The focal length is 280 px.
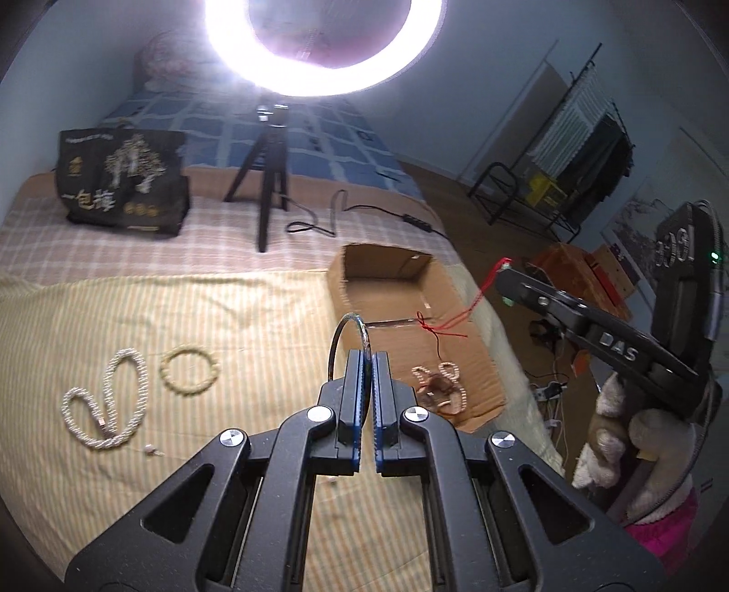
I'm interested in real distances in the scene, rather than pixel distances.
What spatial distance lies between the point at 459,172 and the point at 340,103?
127.8cm

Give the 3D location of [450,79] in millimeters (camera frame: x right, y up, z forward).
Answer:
(555, 1354, 1392)

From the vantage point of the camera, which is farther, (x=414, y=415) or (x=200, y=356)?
(x=200, y=356)

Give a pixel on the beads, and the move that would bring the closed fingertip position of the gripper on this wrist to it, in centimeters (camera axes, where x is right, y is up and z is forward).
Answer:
(440, 387), offset (10.0, -9.8, 21.6)

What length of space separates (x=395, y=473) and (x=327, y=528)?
0.227m

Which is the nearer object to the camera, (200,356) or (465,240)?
(200,356)

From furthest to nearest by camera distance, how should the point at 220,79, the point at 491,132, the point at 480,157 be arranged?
the point at 480,157 → the point at 491,132 → the point at 220,79

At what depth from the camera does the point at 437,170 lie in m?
2.015

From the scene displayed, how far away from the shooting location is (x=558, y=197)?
1.891m

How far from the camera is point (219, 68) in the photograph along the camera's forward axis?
0.666 meters

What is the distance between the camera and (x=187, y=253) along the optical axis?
1.064ft

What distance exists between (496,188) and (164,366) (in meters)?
2.619

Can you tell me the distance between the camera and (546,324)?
1.190m

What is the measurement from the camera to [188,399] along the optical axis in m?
0.223

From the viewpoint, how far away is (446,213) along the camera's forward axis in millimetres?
1599

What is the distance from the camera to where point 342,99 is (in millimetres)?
1262

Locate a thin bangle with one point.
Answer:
(349, 339)

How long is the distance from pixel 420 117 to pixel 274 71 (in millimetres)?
1715

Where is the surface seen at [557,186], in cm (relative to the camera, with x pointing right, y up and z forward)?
(157.8, 83.6, 180.5)
